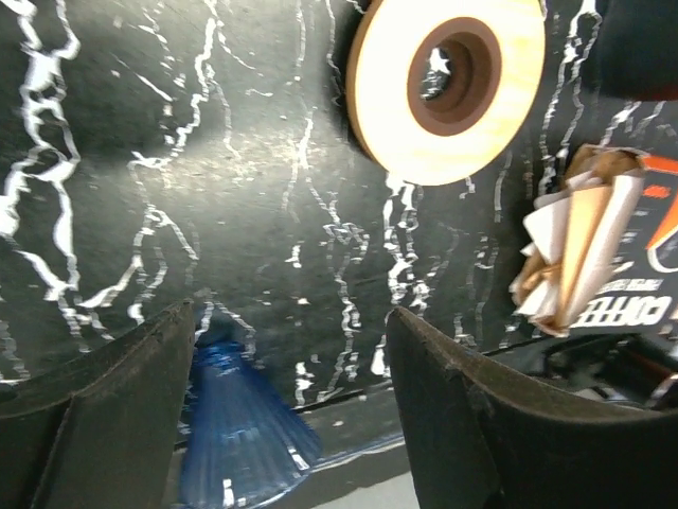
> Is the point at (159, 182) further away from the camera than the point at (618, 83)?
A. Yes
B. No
B
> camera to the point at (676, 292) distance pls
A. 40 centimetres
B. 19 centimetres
A
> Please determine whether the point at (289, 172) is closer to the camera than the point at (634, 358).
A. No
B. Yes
B
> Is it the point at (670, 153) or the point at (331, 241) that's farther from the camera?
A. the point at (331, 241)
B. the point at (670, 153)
B
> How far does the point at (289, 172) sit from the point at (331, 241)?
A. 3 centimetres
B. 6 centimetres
B
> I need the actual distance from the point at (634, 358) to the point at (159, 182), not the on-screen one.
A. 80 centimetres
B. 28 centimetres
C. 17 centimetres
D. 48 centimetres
D
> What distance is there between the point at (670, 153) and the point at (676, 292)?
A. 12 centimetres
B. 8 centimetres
A
